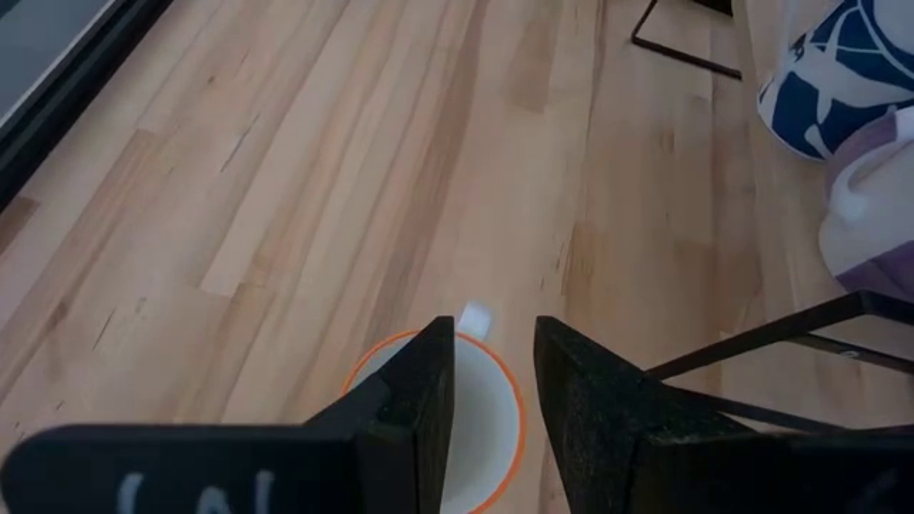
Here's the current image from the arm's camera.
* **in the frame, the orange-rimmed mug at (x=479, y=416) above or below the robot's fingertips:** below
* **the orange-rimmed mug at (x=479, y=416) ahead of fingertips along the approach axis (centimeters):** 8.4
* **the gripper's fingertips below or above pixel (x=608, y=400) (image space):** above
